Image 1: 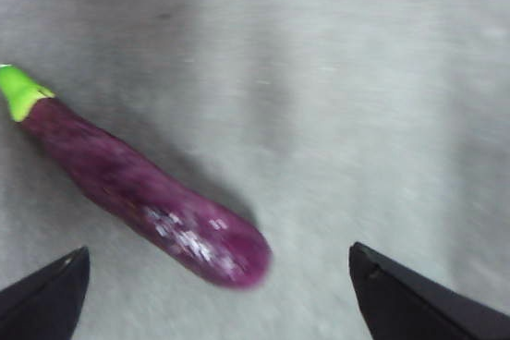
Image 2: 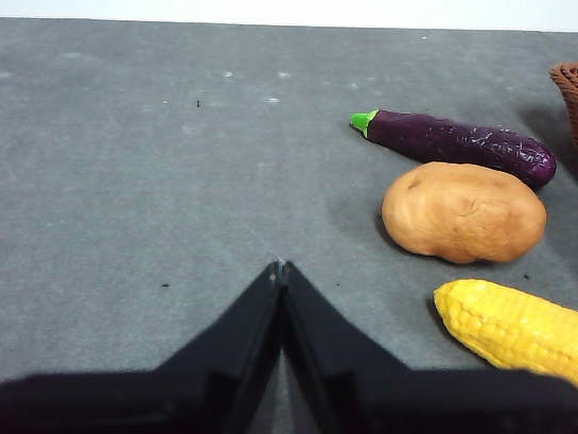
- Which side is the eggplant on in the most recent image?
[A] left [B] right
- [B]
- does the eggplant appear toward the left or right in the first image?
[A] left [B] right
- [A]
